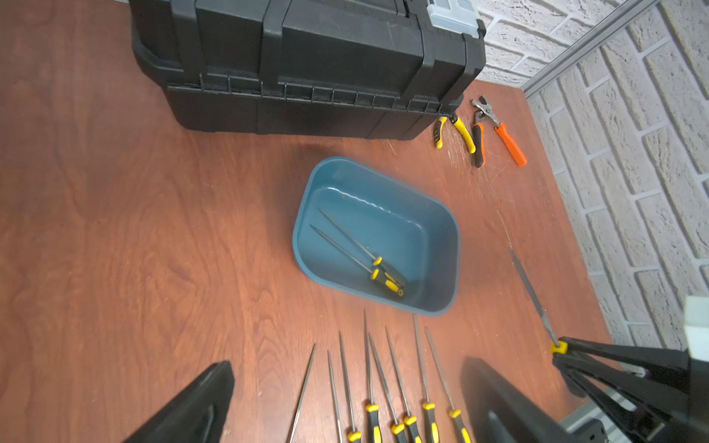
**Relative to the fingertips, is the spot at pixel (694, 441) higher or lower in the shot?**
Lower.

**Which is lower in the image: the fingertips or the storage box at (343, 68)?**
The fingertips.

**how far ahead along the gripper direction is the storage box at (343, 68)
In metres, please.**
0.268 m.

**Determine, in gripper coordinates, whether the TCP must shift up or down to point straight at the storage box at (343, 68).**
Up.

